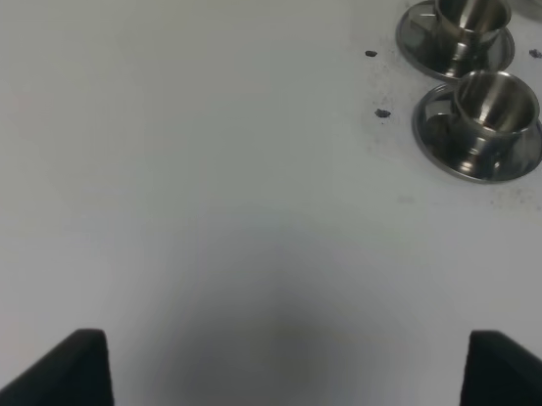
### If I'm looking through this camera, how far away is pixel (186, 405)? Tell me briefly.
Its depth is about 0.320 metres.

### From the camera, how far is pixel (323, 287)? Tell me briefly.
Somewhere near 0.362 metres.

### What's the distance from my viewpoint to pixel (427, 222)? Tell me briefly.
About 0.392 metres.

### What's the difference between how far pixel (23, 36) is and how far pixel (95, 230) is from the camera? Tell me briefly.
My estimate is 0.087 metres.

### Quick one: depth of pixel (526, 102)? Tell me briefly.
Roughly 0.400 metres.

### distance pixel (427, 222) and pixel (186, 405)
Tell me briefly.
About 0.191 metres, straight-line.

